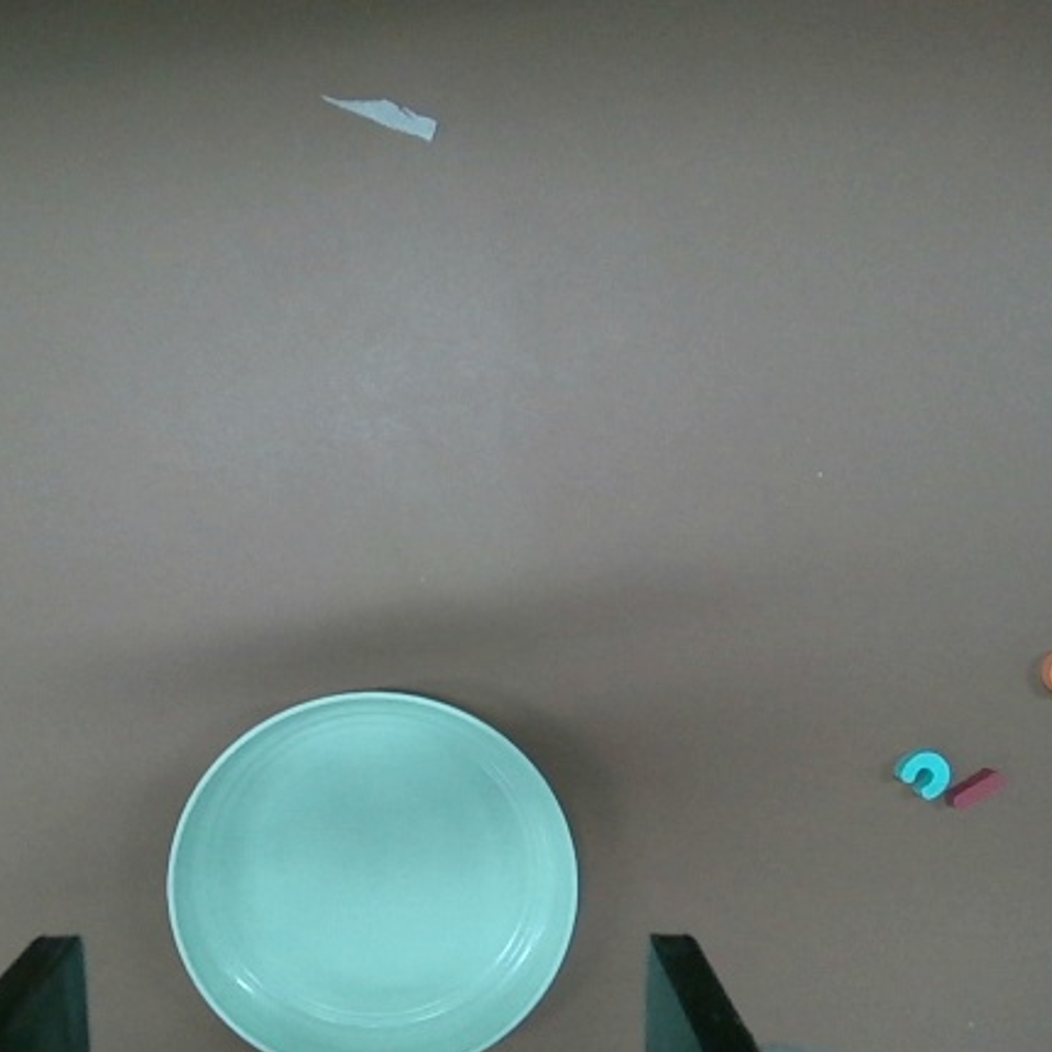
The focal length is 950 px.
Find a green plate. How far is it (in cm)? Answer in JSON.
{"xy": [375, 869], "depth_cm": 47.7}
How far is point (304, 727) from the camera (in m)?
0.461
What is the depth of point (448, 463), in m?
0.459
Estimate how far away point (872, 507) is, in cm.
46.4
